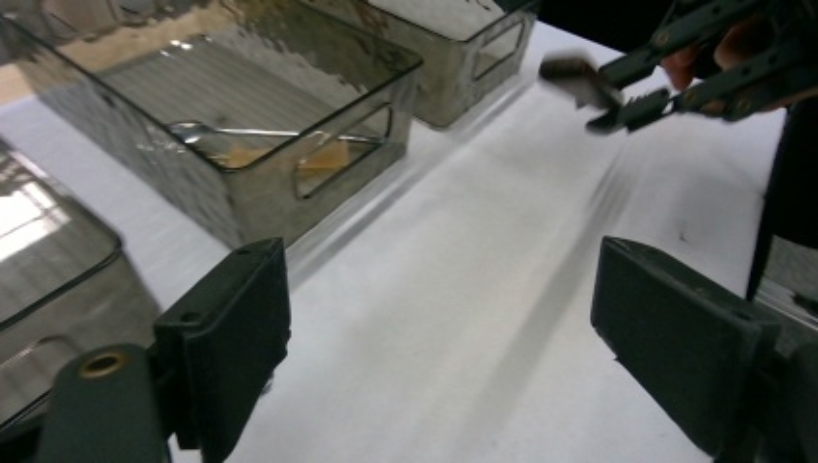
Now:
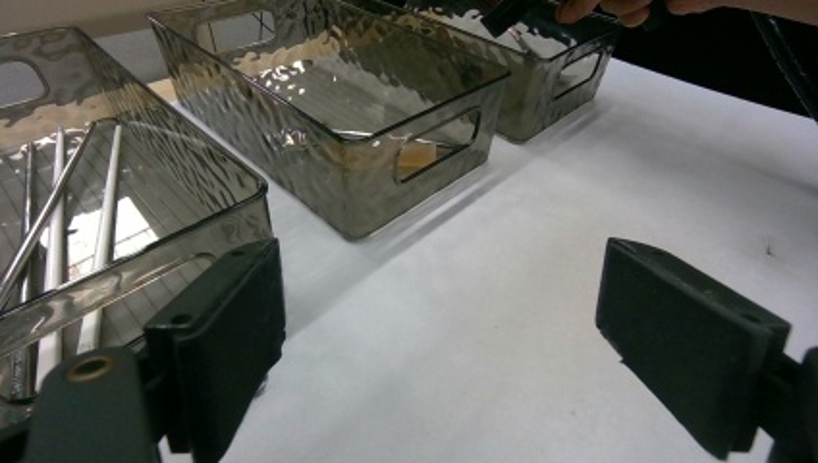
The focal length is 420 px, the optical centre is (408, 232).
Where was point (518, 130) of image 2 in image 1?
[438, 115]
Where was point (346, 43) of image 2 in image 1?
[242, 16]
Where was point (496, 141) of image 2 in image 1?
[416, 129]
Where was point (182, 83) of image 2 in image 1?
[33, 75]
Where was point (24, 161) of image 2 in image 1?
out of view
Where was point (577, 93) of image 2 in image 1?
[501, 69]
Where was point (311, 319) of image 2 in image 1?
hidden
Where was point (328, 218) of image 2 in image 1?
[227, 242]
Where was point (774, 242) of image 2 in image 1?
[687, 226]
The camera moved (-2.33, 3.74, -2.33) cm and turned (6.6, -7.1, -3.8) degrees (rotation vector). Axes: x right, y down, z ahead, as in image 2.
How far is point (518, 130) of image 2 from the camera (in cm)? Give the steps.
In image 1: (438, 115)
Lens distortion: small
Corrected for the turn = (438, 115) rotated by (-6.6, 7.1, 3.8) degrees = (496, 168)
Shift in y = 168 − 130 = 38 px
Pixels from centre = 168 − 232 = -64 px
Depth = (focal length × move down − pixels from centre × move ahead) / shift = (420 × 3.74 − (-64) × (-2.33)) / 38 = (1570.8 − 149.12) / 38 = 1421.68 / 38 = 37.4 cm
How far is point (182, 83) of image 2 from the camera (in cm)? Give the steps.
In image 1: (33, 75)
Lens distortion: small
Corrected for the turn = (33, 75) rotated by (-6.6, 7.1, 3.8) degrees = (136, 120)
Shift in x = 136 − 182 = -46 px
Pixels from centre = 136 − 408 = -272 px
Depth = (focal length × move right − pixels from centre × move ahead) / shift = (420 × (-2.33) − (-272) × (-2.33)) / (-46) = (-978.6 − 633.76) / (-46) = -1612.36 / (-46) = 35.1 cm
